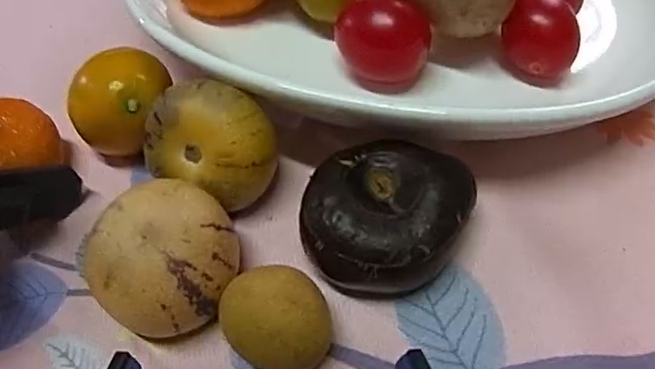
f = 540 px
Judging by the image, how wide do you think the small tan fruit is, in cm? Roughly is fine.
3 centimeters
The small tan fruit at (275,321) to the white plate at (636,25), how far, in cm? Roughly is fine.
20 centimeters
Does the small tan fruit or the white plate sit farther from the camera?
The white plate
